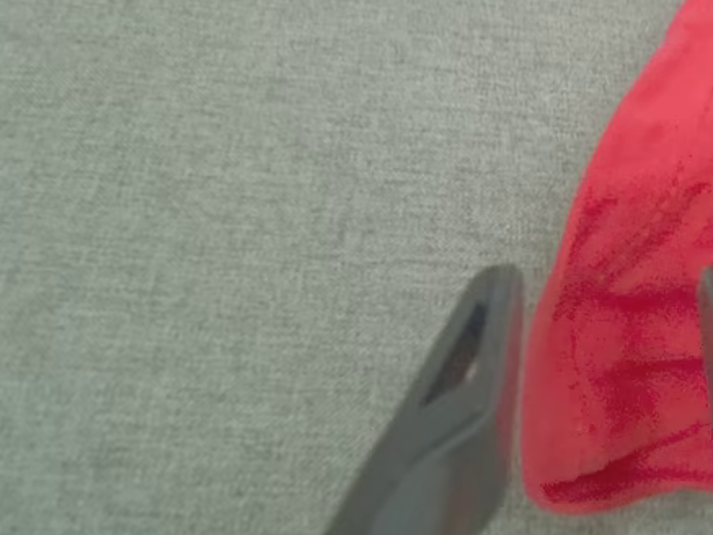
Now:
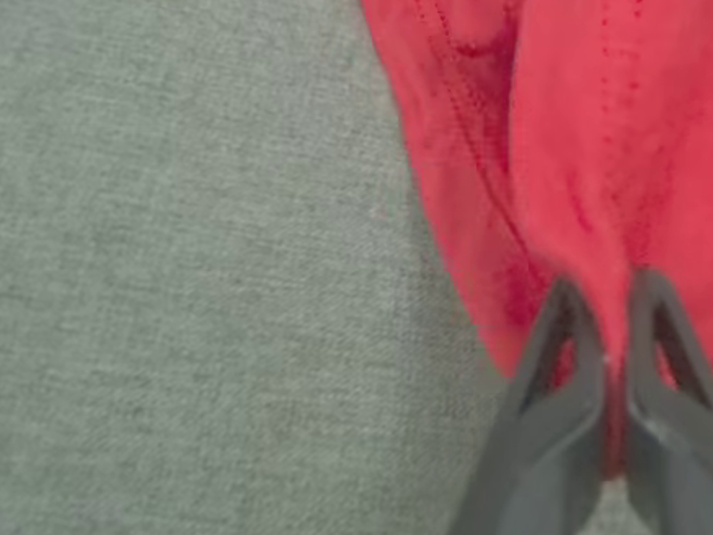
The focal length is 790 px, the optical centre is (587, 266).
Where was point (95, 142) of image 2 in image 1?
[88, 361]
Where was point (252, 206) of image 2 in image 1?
[249, 410]
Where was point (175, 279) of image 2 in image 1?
[174, 502]
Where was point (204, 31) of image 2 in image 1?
[193, 226]
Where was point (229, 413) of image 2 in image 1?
out of view
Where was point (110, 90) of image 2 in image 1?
[101, 302]
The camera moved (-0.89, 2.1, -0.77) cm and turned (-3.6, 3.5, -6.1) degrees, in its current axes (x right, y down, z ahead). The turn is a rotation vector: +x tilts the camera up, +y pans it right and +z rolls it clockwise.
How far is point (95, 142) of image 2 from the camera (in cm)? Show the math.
In image 1: (88, 361)
Lens distortion: too large to triangulate
Estimated depth: about 14.1 cm
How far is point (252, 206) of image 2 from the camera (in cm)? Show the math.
In image 1: (249, 410)
Lens distortion: small
Without the rotation = (249, 410) rotated by (3.6, -3.5, 6.1) degrees = (182, 323)
Parallax in y = 323 - 206 = 117 px
Pixels from centre = 323 - 266 = 57 px
Depth = (focal length * move down - pixels from centre * move ahead) / parallax = (790 * 2.1 - 57 * (-0.77)) / 117 = (1659 - (-43.89)) / 117 = 1702.89 / 117 = 14.6 cm
